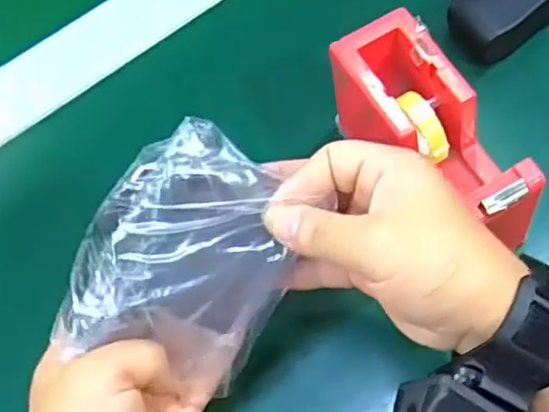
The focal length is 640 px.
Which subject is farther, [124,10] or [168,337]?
[124,10]

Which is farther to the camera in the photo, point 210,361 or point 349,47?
point 349,47

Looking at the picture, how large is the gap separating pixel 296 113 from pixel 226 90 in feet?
0.152

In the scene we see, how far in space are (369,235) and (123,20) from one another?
27.6cm

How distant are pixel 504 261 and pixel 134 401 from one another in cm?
16.0

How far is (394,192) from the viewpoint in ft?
0.828

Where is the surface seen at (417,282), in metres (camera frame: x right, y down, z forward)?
(0.053, 0.028, 0.231)

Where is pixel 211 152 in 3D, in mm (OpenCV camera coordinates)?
(-23, -21, 273)

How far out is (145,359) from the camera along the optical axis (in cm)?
28.0

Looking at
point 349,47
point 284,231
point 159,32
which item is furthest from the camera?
point 159,32

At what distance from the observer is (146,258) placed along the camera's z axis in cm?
27.5

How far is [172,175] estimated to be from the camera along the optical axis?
27.0cm

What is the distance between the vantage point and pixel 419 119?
1.025 feet

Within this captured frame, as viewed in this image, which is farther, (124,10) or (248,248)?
(124,10)

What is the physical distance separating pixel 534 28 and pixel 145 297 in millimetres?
297

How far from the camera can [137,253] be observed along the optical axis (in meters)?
0.275

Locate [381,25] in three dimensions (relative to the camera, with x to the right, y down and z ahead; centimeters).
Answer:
(5.7, -9.4, 34.1)

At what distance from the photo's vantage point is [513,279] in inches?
9.16

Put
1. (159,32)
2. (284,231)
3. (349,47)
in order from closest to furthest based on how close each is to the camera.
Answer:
(284,231) → (349,47) → (159,32)

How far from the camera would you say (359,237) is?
24.6cm

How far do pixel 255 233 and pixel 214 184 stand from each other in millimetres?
26

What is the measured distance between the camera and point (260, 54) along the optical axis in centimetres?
43.5

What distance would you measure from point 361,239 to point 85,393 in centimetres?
12.4
